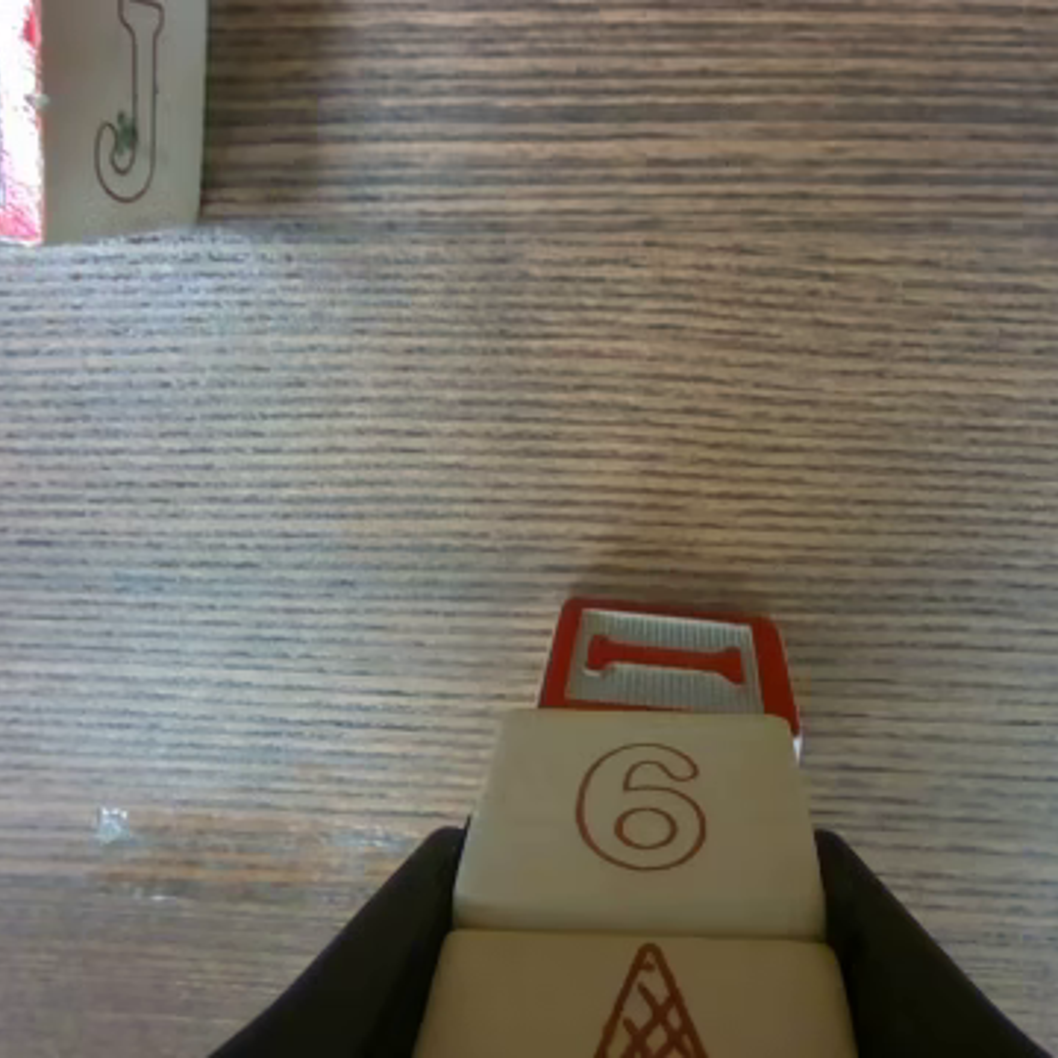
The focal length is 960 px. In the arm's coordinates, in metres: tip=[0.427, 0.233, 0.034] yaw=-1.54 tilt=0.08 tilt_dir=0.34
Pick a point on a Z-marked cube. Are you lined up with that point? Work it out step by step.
Z-marked cube: pixel (642, 836)
Where the gripper would land: (646, 661)
Offset right in the image ≈ 0.000 m
Offset up in the image ≈ 0.011 m, after correcting for the viewing angle (in raw pixels, the point is below the landing spot)
Image right, in the arm's axes = (cos(yaw), sin(yaw)) = (cos(-1.54), sin(-1.54)) = (0.031, -1.000)
Image up, in the arm's axes = (-sin(yaw), cos(yaw)) = (1.000, 0.031)
Move = offset right × image right + offset up × image up = 0.000 × (0.031, -1.000) + 0.011 × (1.000, 0.031) = (0.011, 0.000) m
New position = tip + move = (0.427, 0.233) + (0.011, 0.000) = (0.438, 0.233) m
Length of the move = √(0.011² + 0.000²) = 0.011 m
Lined up (within 0.02 m)? 0.011 < 0.02, so yes
